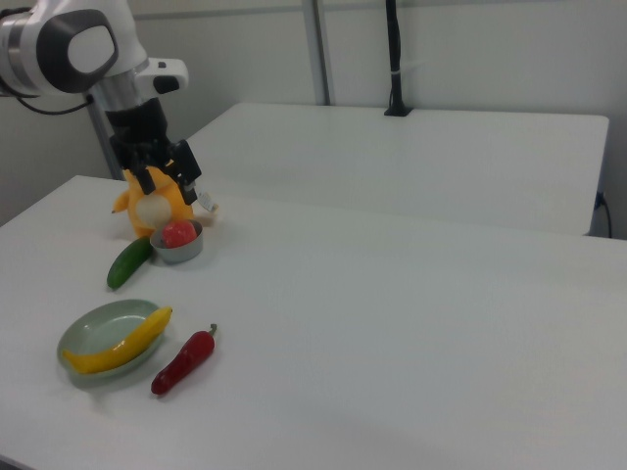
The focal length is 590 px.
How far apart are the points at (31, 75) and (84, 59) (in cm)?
6.1
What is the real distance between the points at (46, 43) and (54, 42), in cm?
0.8
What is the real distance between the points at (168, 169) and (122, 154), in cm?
10.0
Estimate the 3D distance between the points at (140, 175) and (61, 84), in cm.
26.1
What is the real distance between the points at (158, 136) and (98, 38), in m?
0.17
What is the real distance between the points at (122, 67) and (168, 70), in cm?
5.9
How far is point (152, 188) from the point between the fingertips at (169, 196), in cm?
4.3
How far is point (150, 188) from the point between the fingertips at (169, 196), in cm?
4.3
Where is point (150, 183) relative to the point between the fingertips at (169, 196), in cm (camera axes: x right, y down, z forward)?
-3.6, -2.1, 1.8
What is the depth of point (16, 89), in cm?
70.8
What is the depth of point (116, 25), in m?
0.74
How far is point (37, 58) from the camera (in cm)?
65.8
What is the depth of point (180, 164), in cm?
83.8
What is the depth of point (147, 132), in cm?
82.5
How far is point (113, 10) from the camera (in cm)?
73.1
